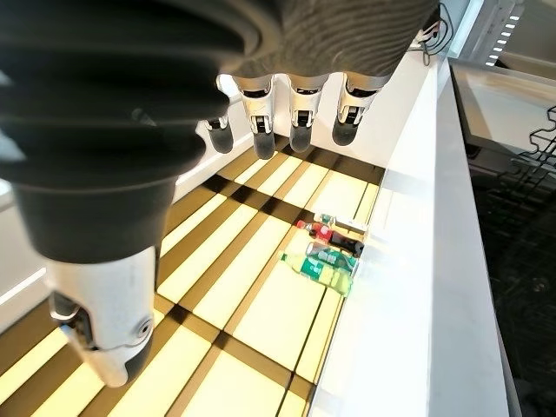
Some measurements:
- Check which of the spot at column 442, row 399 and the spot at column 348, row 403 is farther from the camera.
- The spot at column 348, row 403
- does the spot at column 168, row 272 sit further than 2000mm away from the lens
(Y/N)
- N
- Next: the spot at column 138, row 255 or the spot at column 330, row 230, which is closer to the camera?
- The spot at column 138, row 255
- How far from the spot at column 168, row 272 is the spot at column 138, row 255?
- 917mm
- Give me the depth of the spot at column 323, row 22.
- 62mm
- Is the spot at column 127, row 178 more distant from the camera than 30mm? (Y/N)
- Y
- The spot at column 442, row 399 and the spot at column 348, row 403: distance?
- 239mm
